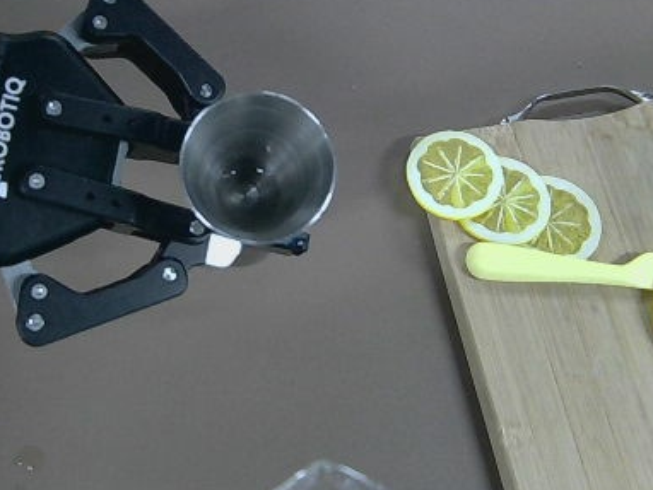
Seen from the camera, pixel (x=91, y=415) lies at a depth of 0.441 metres.
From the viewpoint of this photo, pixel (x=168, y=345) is 0.458 metres away.
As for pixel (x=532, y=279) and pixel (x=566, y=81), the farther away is pixel (x=566, y=81).
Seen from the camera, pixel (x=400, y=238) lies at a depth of 0.499 metres.
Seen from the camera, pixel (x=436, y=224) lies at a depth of 0.490 metres.
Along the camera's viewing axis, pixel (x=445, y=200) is 0.483 metres out.
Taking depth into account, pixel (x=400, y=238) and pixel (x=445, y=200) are 0.037 metres apart.
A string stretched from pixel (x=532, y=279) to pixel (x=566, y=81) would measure 0.157 metres.
